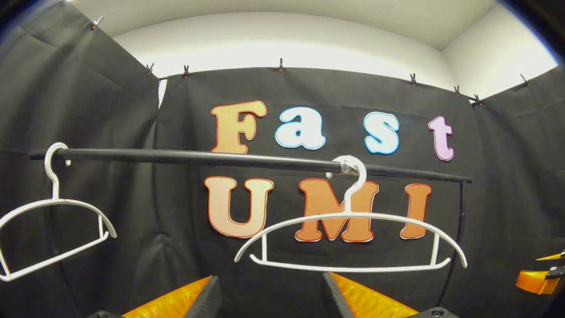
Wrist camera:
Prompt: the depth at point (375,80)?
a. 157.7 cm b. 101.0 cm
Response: b. 101.0 cm

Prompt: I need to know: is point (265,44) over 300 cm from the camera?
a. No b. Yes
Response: a. No

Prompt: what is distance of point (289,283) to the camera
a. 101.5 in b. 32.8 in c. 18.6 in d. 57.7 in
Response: b. 32.8 in

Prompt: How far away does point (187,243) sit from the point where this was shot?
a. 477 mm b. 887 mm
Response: b. 887 mm

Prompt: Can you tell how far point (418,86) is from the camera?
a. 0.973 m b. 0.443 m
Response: a. 0.973 m

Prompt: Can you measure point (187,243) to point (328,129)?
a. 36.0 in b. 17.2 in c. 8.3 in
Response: a. 36.0 in

